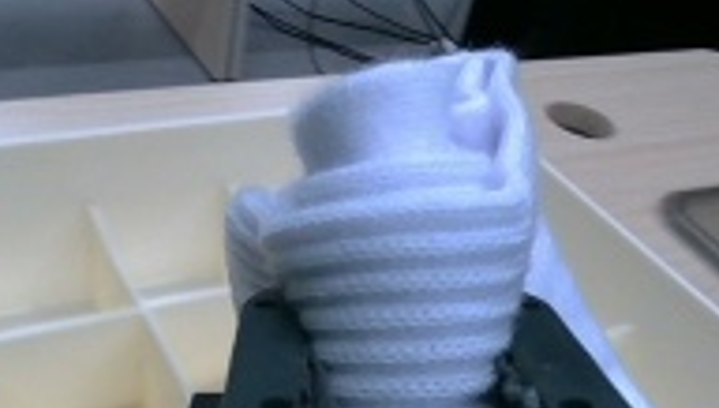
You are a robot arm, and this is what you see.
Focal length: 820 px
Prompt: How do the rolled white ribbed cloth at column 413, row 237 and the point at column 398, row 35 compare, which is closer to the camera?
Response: The rolled white ribbed cloth at column 413, row 237 is nearer.

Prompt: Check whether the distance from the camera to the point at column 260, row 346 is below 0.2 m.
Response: yes

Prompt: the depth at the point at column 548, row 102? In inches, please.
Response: I'd say 23.1 in.

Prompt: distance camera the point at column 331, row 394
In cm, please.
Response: It's roughly 9.0 cm from the lens.

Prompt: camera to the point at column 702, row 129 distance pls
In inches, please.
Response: The camera is 23.9 in from the point at column 702, row 129.

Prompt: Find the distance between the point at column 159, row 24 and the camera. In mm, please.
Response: The camera is 2530 mm from the point at column 159, row 24.

